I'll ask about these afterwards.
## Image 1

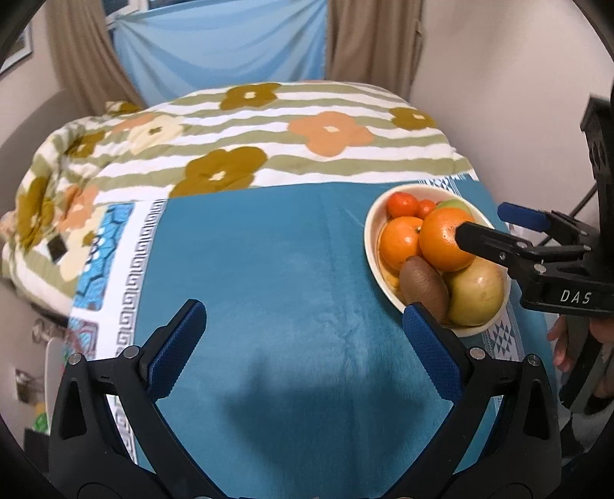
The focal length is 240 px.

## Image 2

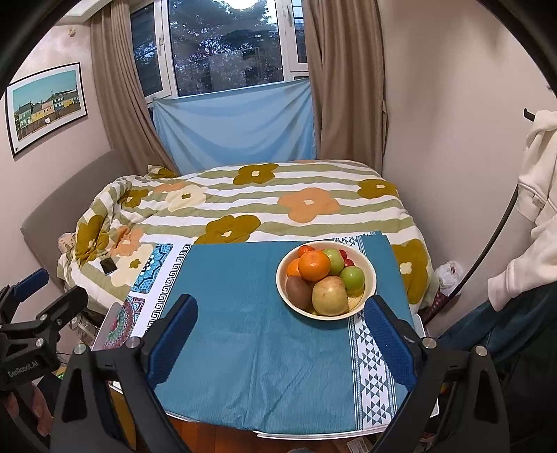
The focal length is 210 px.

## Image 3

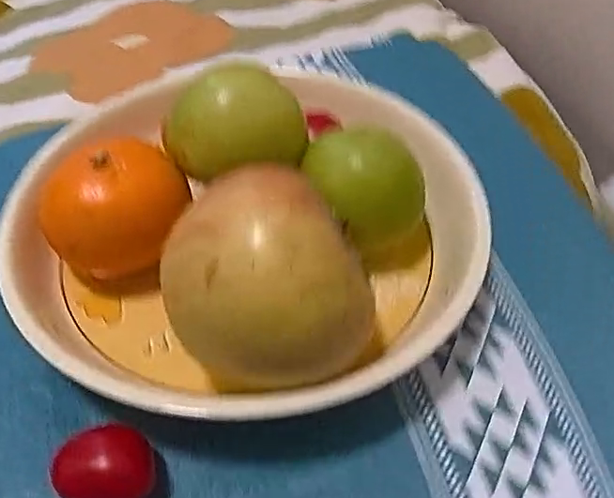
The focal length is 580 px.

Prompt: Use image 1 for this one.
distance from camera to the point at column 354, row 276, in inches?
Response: Roughly 9.6 in from the viewpoint.

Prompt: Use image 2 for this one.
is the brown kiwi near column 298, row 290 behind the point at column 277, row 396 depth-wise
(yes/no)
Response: Yes

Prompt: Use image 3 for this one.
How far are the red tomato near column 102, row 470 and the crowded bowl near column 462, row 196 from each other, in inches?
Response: I get 6.8 in.

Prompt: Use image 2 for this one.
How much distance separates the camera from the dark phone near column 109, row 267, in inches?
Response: 30.8 in from the camera.

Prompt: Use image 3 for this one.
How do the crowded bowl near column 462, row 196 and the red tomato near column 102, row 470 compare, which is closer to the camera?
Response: The red tomato.

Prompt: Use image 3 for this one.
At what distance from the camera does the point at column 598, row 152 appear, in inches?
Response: It's roughly 32.6 in from the lens.

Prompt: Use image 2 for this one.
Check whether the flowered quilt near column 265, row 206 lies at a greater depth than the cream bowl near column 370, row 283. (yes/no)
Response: Yes

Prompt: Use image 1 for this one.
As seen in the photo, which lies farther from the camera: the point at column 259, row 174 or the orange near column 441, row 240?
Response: My answer is the point at column 259, row 174.

